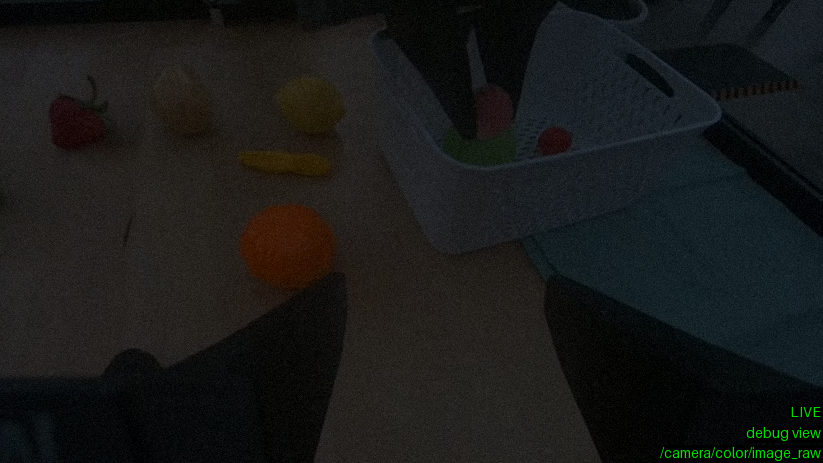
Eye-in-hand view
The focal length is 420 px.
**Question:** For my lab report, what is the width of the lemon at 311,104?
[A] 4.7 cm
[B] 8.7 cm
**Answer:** A

